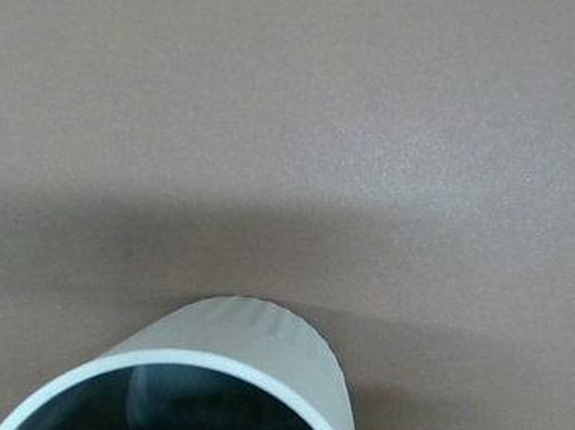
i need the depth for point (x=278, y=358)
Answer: 148mm
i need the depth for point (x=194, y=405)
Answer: 213mm
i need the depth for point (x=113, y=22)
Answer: 214mm
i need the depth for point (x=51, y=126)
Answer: 216mm
